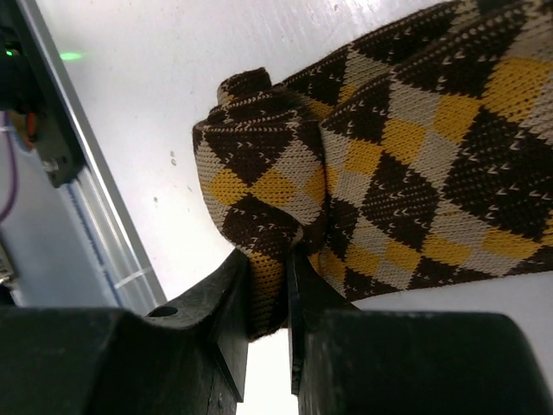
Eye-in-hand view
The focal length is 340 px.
In this image, which is closer: the spot at pixel (284, 35) or the spot at pixel (377, 72)?
Answer:
The spot at pixel (377, 72)
Which object lies further away from the lens, the spot at pixel (333, 140) or the spot at pixel (532, 226)?
Answer:
The spot at pixel (333, 140)
Assess if the spot at pixel (538, 47) is at a larger distance from the camera than the spot at pixel (239, 217). True or false?
Answer:
False
